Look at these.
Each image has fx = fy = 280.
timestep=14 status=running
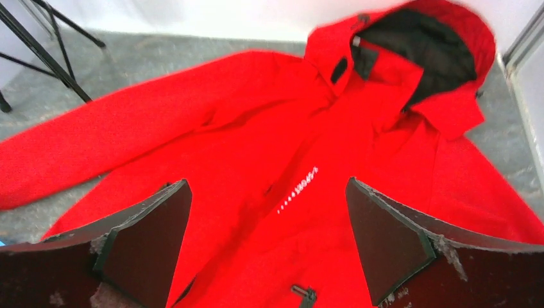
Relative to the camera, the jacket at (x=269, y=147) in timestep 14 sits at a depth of 47.0 centimetres.
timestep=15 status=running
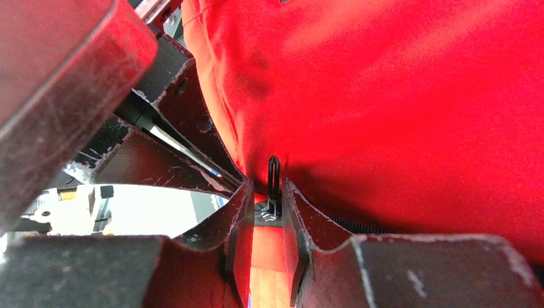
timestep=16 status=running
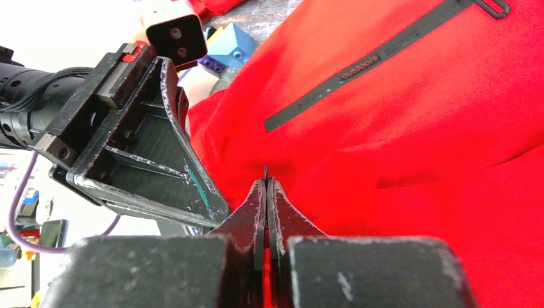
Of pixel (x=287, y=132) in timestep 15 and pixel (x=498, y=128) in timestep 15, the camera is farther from pixel (x=287, y=132) in timestep 15.
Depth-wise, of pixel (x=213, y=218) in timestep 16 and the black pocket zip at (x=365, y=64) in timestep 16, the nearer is pixel (x=213, y=218) in timestep 16.
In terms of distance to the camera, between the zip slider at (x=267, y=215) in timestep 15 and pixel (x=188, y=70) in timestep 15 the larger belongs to the zip slider at (x=267, y=215) in timestep 15.
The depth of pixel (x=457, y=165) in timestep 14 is 40.0 centimetres.
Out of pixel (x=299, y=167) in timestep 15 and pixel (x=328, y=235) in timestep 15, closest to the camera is pixel (x=328, y=235) in timestep 15.
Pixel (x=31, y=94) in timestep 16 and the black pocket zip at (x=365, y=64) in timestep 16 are 23.2 centimetres apart.
